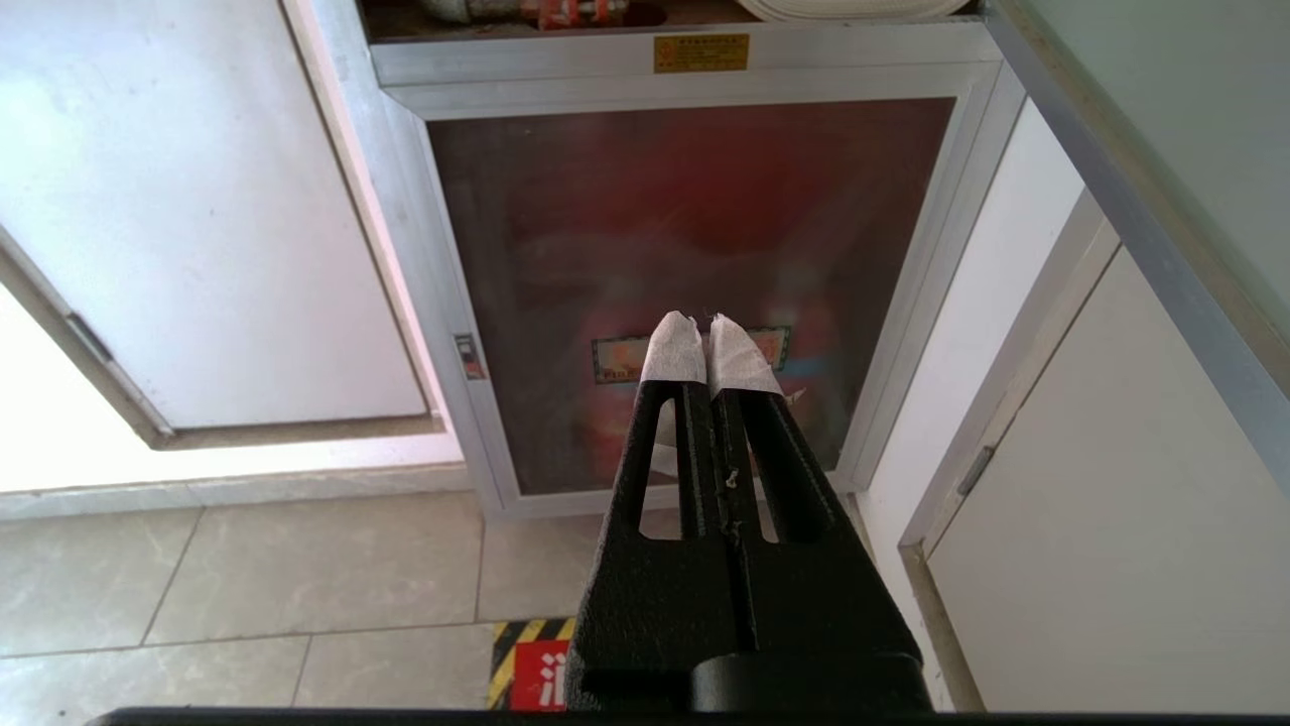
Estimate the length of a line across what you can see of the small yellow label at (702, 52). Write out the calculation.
Physical size ≈ 9.1 cm
Endpoints: (655, 54), (748, 51)
Apparent size = sqrt((748 - 655)^2 + (54 - 51)^2) = 93 px
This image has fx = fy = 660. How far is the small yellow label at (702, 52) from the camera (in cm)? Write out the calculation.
Distance = focal length * physical size / apparent size = 660 * 9.1 / 93 = 64.6 cm
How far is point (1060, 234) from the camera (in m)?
0.648
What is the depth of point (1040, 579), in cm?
77.6
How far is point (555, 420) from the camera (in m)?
1.014
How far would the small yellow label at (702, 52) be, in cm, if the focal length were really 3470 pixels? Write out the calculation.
Distance = focal length * physical size / apparent size = 3470 * 9.1 / 93 = 339.5 cm
